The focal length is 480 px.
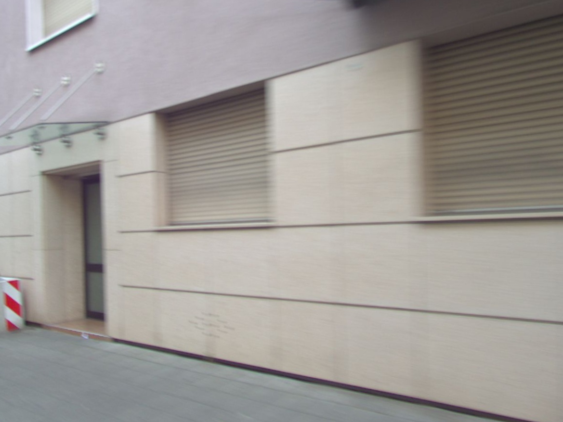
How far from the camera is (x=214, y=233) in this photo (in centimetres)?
489

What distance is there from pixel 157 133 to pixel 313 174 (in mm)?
2136

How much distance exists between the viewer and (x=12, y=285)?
264 inches

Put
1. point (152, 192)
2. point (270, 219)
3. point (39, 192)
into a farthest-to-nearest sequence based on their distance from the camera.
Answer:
point (39, 192) > point (152, 192) > point (270, 219)

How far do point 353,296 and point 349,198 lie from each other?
79 centimetres

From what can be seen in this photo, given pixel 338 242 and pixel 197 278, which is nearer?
pixel 338 242

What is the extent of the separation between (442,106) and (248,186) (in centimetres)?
191

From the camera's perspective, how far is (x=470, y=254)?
3.65 metres

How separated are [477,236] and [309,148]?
149cm

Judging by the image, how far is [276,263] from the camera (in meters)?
4.50

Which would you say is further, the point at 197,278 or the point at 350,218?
the point at 197,278

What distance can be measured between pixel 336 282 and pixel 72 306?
15.4 feet

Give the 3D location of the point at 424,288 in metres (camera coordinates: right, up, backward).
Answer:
(1.05, -0.57, -3.80)

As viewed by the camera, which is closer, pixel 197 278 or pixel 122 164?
pixel 197 278

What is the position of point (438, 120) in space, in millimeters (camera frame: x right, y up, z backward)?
(1205, 686, -4056)

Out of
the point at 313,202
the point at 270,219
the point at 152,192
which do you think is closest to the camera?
the point at 313,202

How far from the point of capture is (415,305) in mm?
3841

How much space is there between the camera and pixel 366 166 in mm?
4029

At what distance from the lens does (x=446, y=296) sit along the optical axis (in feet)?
12.2

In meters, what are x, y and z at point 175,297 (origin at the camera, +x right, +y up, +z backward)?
(-1.18, -0.93, -5.17)

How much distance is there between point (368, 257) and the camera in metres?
4.03

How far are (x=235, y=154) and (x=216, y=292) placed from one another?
1.42 metres

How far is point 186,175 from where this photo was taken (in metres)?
5.47
